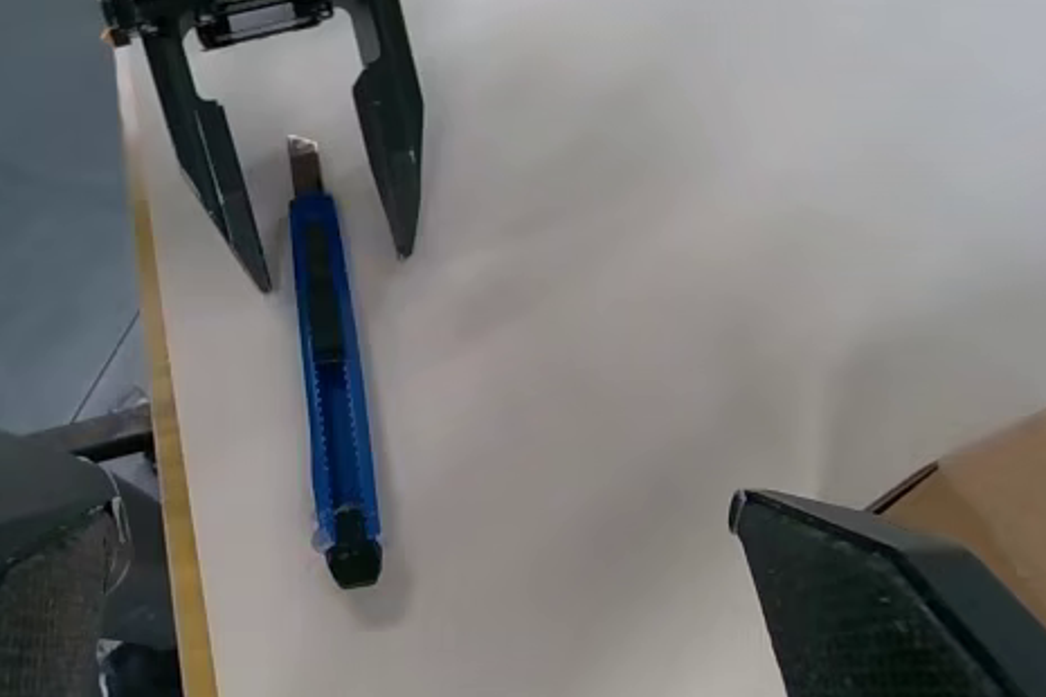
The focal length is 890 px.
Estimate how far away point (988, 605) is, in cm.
6.8
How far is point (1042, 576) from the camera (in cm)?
15.0
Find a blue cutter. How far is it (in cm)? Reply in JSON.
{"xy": [343, 464], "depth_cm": 21.5}
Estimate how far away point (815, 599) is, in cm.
8.6
